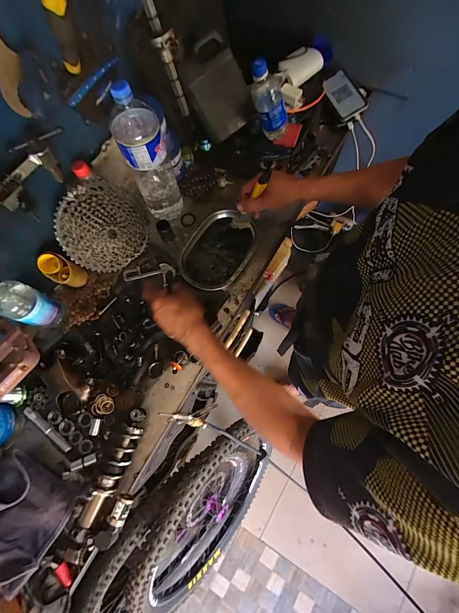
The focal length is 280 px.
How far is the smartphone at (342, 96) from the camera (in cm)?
75.6
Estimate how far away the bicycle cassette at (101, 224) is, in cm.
61.8
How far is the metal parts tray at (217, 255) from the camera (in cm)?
68.0
